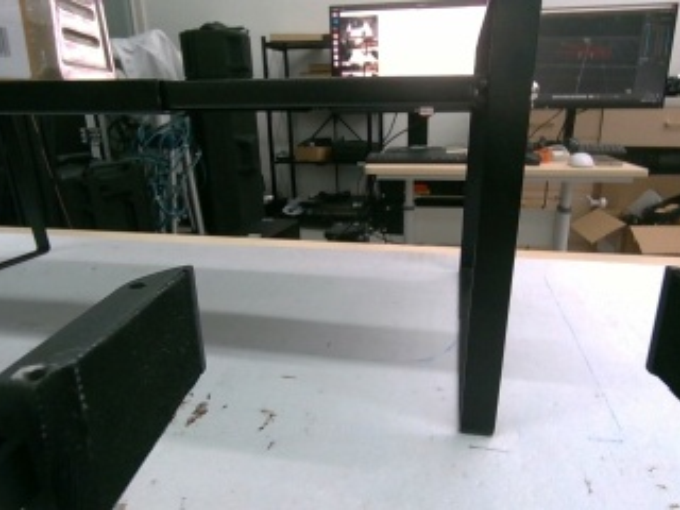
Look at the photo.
Kindly provide the distance between point (x=632, y=226) and point (x=430, y=37). [cm] Answer: 115cm
Find the real distance, not the image one, between point (x=243, y=200) and point (x=513, y=249). [cm] Answer: 247cm
State how much farther from the camera point (x=243, y=200) is than point (x=430, y=37). [cm] Answer: 101cm
